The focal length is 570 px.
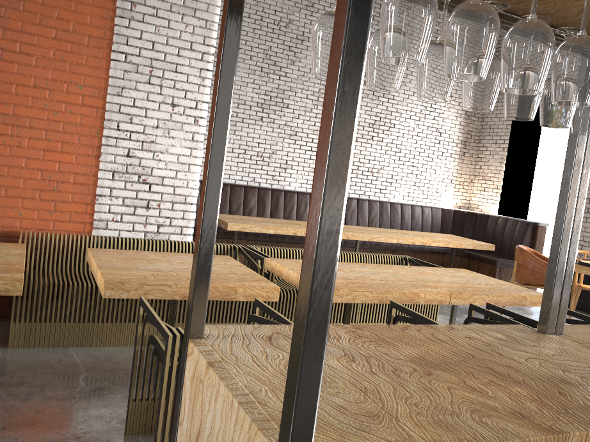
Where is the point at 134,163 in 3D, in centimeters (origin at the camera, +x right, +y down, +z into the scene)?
(-134, -48, 474)

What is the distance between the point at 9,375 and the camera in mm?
3489

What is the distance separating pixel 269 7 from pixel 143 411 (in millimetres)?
7177

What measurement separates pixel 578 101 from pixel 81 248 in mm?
4088

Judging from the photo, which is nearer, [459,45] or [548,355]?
[459,45]

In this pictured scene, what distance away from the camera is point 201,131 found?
16.2ft

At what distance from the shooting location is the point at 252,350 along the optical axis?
130 centimetres

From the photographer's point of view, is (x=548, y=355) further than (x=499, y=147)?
No

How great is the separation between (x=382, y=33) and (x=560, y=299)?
4.10 ft

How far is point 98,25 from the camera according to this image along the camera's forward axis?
14.8ft

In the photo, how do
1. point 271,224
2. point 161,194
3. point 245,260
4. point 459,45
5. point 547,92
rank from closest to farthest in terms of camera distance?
point 459,45, point 547,92, point 161,194, point 245,260, point 271,224

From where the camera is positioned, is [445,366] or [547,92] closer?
[445,366]

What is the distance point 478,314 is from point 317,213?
665cm

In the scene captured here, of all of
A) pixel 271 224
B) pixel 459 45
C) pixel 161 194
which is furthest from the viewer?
pixel 271 224

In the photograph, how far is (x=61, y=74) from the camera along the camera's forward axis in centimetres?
445

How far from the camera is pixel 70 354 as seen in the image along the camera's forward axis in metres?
3.95

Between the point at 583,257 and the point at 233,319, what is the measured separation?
19.2 ft

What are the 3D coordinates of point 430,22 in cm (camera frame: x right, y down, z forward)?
(24, -35, 98)

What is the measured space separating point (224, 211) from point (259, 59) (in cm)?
247

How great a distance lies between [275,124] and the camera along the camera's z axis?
355 inches

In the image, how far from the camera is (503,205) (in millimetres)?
10211

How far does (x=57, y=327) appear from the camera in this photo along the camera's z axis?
404 centimetres

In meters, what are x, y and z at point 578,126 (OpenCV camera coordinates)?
(0.82, -0.27, 1.61)
